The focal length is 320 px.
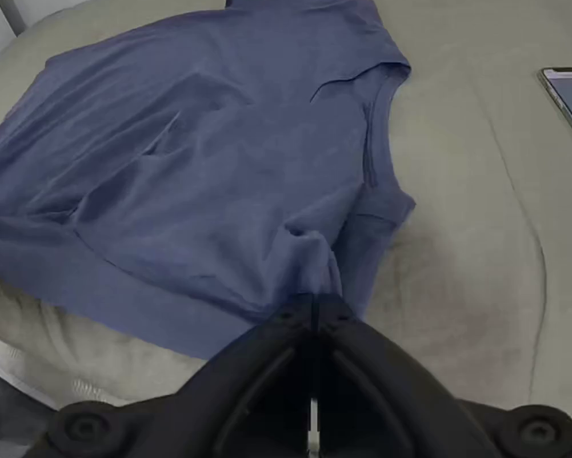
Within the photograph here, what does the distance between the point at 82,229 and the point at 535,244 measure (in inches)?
12.85

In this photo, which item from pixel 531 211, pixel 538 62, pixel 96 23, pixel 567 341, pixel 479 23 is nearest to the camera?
pixel 567 341

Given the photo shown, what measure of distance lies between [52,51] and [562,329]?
954 mm

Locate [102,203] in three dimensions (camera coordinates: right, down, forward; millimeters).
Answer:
(-146, -14, 234)

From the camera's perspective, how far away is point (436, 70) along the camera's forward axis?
260mm

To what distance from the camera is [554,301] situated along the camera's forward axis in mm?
152

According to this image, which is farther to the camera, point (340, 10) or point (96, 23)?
point (96, 23)

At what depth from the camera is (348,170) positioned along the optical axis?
0.220 m

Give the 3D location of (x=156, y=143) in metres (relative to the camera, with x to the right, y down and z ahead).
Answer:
(-0.116, -0.071, 0.268)

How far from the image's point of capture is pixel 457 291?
175 millimetres

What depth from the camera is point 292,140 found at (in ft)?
0.782

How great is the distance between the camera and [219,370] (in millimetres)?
75

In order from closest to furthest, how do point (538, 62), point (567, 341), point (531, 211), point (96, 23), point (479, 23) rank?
1. point (567, 341)
2. point (531, 211)
3. point (538, 62)
4. point (479, 23)
5. point (96, 23)

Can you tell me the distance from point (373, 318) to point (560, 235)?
13.8 cm

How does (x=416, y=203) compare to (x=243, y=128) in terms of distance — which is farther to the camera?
(x=243, y=128)

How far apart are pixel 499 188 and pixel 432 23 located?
0.235 metres

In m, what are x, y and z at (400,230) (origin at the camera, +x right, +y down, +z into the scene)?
(0.073, 0.002, 0.200)

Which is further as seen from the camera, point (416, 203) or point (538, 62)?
point (538, 62)

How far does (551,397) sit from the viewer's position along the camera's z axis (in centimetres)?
13.1

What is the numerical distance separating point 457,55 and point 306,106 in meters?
0.172

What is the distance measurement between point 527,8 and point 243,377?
49.2 cm

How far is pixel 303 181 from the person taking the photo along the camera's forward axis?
0.220 m

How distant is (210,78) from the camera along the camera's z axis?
291mm
